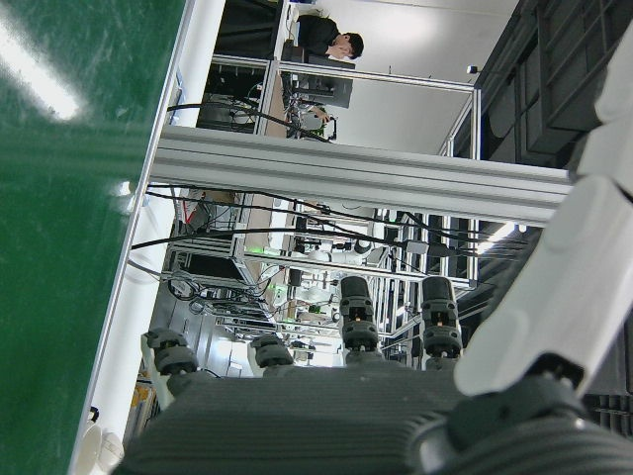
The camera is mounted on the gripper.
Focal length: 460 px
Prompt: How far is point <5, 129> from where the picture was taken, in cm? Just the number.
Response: 19.3

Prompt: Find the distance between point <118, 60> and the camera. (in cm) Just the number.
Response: 29.1

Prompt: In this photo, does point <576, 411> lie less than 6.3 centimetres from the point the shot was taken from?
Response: No.

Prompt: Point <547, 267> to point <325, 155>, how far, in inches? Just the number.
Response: 15.6

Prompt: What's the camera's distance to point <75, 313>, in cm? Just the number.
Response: 28.0

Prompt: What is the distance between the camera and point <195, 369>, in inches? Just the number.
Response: 8.3

